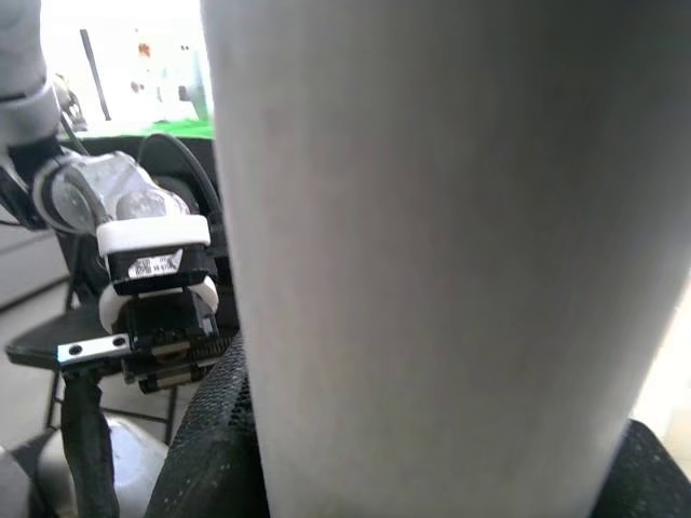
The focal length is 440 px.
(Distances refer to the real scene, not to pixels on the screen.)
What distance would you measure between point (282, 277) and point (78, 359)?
194mm

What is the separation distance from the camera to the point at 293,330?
0.176ft

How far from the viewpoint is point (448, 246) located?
0.044 metres

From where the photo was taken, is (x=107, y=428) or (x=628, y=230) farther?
(x=107, y=428)

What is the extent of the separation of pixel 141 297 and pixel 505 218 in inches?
8.16

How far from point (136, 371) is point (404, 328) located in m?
0.203

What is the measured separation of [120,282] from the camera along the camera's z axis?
191mm

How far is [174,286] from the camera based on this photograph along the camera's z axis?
8.21 inches

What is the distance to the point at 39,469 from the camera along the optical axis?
32.7 centimetres

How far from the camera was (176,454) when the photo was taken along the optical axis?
6.2 centimetres

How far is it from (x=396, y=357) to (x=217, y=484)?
0.106 ft

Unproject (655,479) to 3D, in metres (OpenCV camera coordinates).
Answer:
(0.044, 0.033, 0.063)

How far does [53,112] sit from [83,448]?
0.236 meters

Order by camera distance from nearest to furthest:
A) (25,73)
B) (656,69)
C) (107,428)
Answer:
(656,69), (107,428), (25,73)

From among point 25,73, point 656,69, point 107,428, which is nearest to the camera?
point 656,69

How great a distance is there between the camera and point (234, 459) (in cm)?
6.2

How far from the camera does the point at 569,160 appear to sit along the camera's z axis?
41mm

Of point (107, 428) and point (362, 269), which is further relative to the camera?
point (107, 428)

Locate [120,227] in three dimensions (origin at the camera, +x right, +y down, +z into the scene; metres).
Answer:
(-0.101, -0.012, 0.194)

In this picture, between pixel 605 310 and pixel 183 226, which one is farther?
pixel 183 226

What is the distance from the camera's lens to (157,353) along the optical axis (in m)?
0.208

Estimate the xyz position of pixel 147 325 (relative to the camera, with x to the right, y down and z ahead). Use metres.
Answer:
(-0.094, 0.034, 0.206)

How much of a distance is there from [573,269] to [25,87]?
0.350 meters
